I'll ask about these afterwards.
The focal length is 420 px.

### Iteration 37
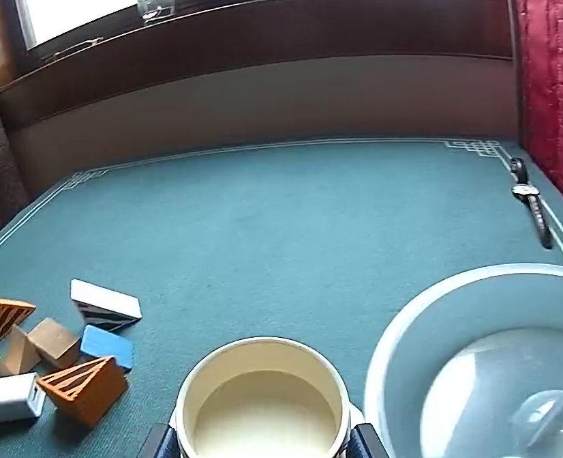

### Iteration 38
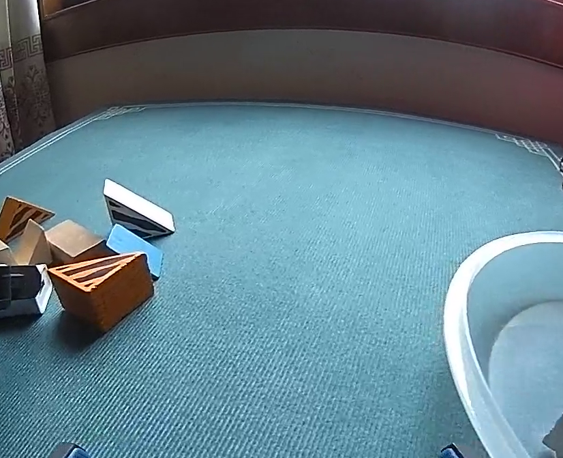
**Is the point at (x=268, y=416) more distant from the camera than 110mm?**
yes

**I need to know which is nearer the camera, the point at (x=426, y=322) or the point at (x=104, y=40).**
the point at (x=426, y=322)

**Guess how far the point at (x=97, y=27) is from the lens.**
approximately 742mm

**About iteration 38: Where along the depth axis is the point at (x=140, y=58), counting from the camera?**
approximately 749mm

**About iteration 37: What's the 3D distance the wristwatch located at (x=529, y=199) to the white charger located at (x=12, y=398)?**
approximately 490mm

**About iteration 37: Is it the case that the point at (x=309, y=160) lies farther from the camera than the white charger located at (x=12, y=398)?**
yes

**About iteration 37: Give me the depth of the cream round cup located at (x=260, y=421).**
approximately 114mm

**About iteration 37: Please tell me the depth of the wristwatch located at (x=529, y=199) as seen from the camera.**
approximately 383mm

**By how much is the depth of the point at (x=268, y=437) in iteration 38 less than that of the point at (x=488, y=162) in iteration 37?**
351mm

